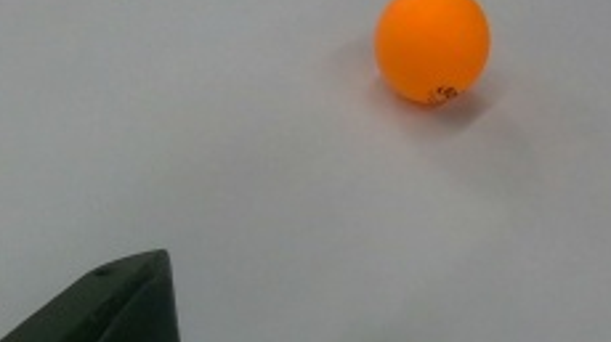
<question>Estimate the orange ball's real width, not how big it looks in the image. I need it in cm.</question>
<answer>~3.8 cm.</answer>
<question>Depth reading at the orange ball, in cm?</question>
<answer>~18.6 cm.</answer>
